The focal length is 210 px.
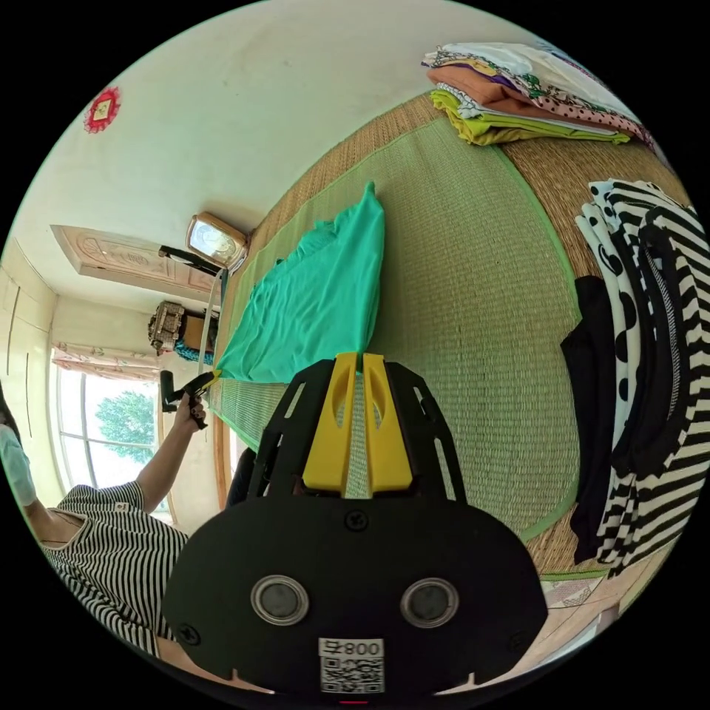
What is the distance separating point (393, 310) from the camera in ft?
0.91

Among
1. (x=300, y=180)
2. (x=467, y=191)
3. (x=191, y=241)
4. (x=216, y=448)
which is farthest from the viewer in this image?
(x=216, y=448)

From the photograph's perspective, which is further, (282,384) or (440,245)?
(282,384)

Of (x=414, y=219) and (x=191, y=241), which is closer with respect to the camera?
(x=414, y=219)

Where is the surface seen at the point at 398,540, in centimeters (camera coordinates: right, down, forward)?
(1.0, 4.5, 4.0)

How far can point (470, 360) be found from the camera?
0.20 m

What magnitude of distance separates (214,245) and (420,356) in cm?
130.8

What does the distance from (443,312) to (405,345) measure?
62mm

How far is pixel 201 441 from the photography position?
8.169 feet

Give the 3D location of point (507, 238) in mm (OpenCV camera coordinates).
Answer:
(173, -140, 177)

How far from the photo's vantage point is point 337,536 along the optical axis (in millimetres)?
41

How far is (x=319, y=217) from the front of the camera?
0.47 metres

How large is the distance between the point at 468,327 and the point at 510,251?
104 millimetres

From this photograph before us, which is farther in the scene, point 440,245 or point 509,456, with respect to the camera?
point 440,245

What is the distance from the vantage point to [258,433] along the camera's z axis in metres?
0.50

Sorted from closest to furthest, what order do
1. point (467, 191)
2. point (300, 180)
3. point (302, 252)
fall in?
point (467, 191), point (302, 252), point (300, 180)

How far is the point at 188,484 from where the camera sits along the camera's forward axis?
218.7 centimetres

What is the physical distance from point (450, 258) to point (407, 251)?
0.225ft

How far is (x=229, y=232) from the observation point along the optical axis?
0.83 metres

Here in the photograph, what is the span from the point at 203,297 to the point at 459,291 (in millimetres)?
2502

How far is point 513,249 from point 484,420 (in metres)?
0.19

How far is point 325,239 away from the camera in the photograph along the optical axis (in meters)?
0.38

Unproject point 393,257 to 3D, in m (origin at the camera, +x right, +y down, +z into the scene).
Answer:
(0.054, -0.155, 0.287)
